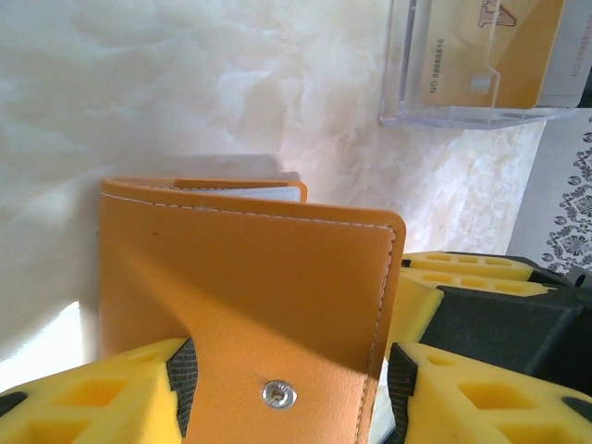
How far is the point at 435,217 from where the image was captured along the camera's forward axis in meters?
0.28

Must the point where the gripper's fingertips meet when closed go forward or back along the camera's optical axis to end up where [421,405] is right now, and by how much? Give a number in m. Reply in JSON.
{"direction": "back", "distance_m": 0.020}

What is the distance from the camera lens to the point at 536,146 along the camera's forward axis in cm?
46.6

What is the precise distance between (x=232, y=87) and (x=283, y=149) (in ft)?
0.11

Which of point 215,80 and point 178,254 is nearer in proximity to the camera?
point 178,254

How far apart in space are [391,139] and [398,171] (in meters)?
0.02

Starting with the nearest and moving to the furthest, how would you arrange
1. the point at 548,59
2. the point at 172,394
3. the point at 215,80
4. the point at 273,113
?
the point at 172,394 → the point at 215,80 → the point at 273,113 → the point at 548,59

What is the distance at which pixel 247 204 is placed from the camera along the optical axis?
0.08m

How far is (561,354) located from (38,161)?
0.16 meters

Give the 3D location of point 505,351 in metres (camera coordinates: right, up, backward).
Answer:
(0.067, -0.039, -0.111)

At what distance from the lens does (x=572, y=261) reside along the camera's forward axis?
513mm

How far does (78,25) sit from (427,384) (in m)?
0.11

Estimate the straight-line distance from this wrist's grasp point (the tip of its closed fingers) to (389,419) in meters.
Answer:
0.31

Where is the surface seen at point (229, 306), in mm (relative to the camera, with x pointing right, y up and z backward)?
(-15, -20, -88)

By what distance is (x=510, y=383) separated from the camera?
0.226 feet

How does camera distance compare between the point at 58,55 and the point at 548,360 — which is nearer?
the point at 58,55

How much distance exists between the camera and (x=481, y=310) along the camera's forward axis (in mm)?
113

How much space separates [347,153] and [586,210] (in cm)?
49.8

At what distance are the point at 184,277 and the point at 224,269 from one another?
0.01 m

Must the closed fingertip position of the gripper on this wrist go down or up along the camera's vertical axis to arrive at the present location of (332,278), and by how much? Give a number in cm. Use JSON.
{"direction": "up", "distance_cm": 2.2}

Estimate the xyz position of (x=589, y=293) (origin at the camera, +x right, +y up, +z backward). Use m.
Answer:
(0.099, -0.023, -0.119)

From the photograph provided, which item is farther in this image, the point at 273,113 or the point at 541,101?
the point at 541,101

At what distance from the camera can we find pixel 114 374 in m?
0.07

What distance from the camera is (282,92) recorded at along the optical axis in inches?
5.15

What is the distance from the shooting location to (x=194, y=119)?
0.358 feet

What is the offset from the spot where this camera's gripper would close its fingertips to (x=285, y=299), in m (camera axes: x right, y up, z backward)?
(-0.002, 0.017, 0.008)

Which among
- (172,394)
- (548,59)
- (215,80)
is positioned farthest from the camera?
(548,59)
